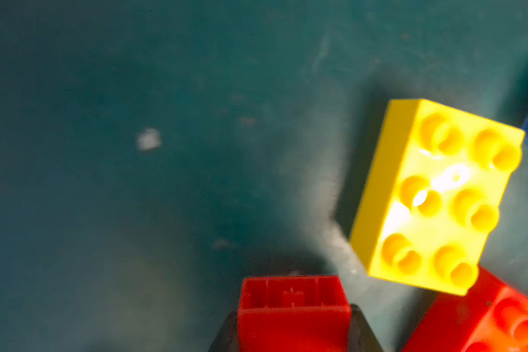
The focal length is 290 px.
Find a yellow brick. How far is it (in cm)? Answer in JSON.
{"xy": [447, 158], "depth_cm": 8.0}
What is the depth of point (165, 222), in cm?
9.3
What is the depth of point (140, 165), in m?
0.090
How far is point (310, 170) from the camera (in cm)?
9.5
